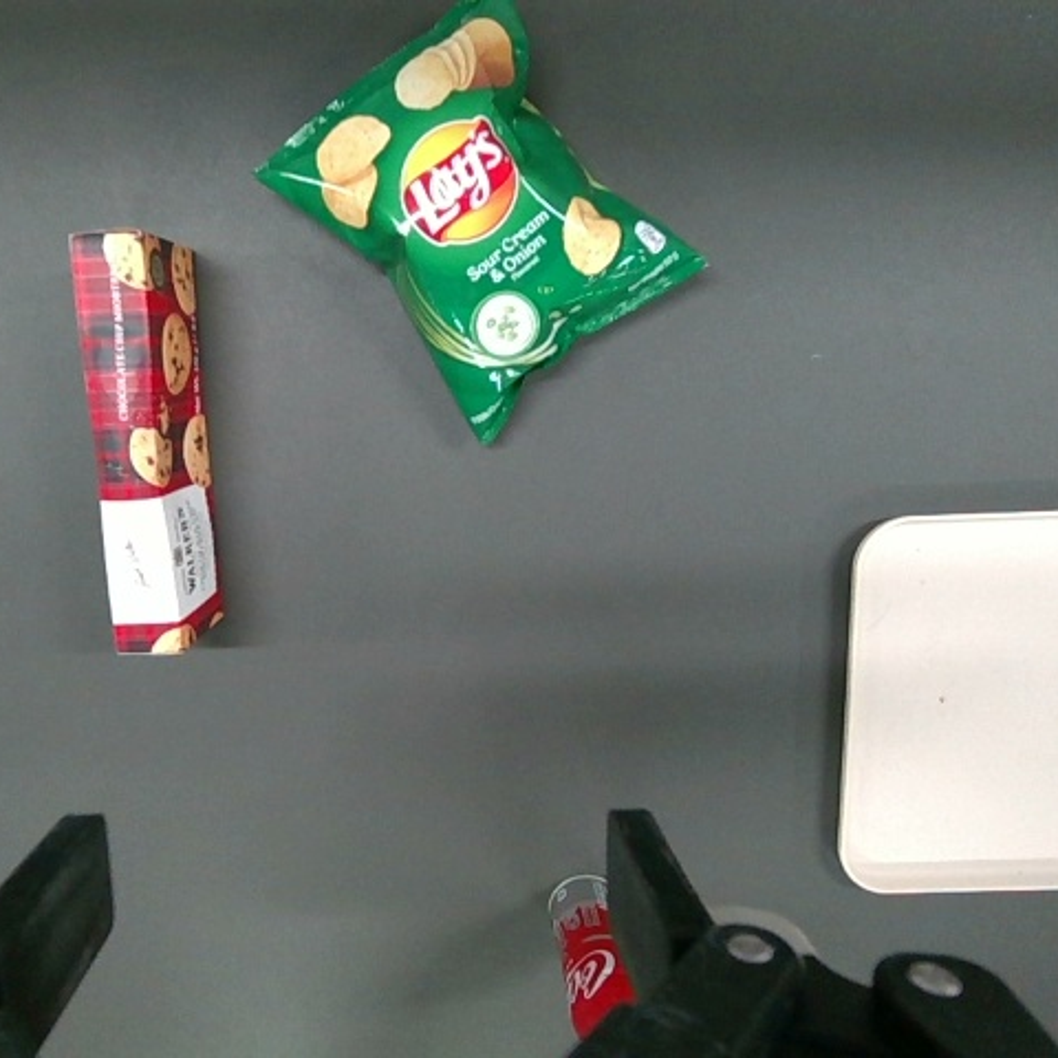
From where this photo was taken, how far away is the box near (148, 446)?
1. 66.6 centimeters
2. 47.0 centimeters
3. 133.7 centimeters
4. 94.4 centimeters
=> 2.
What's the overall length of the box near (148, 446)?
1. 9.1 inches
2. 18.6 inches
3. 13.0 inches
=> 1.
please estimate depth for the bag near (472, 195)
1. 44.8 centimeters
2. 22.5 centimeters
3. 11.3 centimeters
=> 1.
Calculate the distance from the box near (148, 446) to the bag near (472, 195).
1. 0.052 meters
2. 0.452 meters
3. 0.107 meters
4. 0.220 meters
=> 4.
